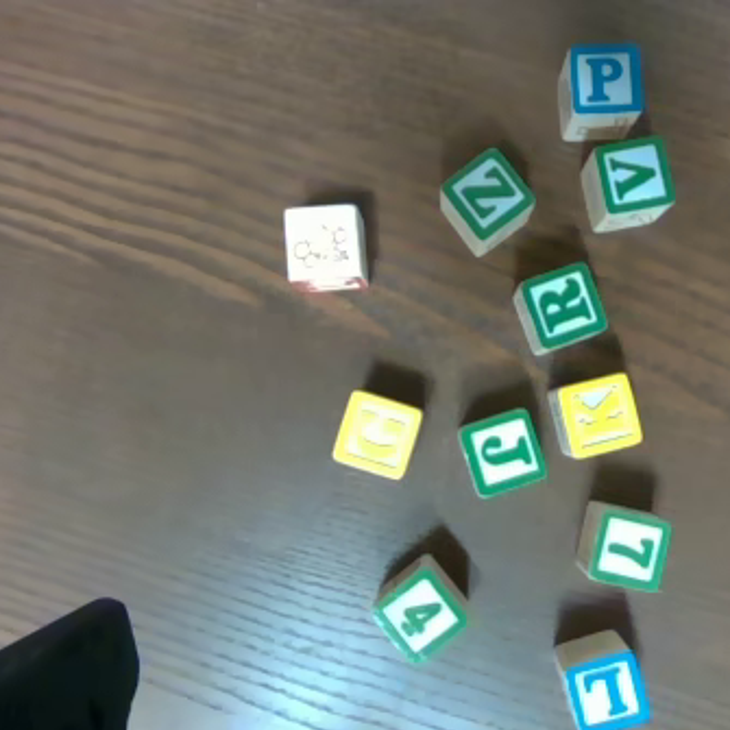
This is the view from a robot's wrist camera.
How much jaw opening does the cube @ x=489, y=197 require?
A: 0.020 m B: 0.034 m
Answer: B
